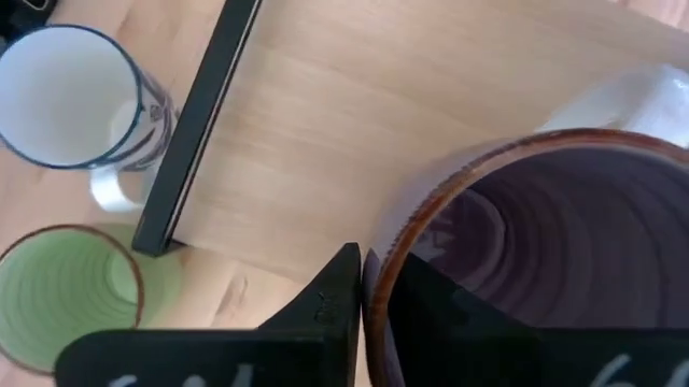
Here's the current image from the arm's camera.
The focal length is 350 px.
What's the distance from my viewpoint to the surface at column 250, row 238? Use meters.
approx. 0.168 meters
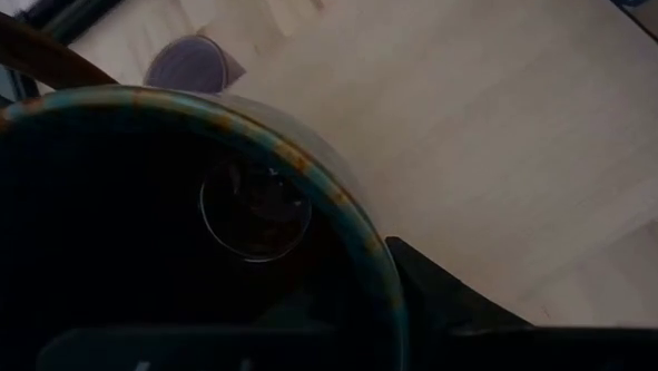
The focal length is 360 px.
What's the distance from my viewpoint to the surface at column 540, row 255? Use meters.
approx. 0.166 meters
